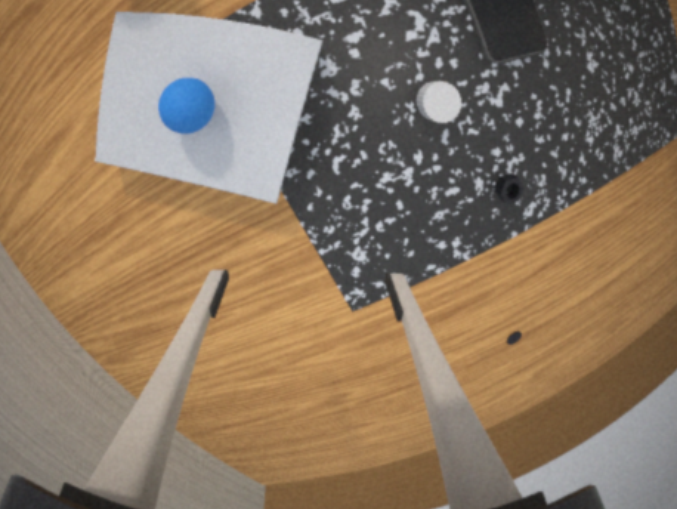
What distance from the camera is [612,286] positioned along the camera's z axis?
0.384 metres

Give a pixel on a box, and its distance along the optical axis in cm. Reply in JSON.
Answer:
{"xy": [240, 82], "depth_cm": 19.2}

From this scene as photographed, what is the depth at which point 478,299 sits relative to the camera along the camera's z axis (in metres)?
0.357

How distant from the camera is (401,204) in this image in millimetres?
287

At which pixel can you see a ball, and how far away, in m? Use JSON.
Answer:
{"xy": [186, 105], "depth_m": 0.163}

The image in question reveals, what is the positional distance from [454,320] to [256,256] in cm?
24.8

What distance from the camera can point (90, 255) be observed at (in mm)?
286

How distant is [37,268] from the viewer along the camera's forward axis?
0.287 m

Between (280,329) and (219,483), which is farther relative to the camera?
(219,483)

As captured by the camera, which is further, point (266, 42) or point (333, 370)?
point (333, 370)

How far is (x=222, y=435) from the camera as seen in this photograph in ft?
1.578

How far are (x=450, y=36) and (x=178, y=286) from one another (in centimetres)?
36.5

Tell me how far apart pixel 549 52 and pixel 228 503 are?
0.874m

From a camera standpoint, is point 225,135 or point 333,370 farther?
point 333,370

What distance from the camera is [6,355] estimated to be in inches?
8.87

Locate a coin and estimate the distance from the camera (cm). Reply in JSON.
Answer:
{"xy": [513, 338], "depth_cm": 40.0}

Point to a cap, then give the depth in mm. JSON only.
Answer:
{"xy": [439, 101], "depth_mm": 226}

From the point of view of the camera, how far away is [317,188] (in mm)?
273

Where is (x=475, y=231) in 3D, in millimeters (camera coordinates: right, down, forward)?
(142, -23, 308)

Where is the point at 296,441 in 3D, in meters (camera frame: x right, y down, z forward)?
(-0.069, 0.336, 0.496)

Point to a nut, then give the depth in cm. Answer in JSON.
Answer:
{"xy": [513, 191], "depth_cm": 28.3}

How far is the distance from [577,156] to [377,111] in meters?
0.238
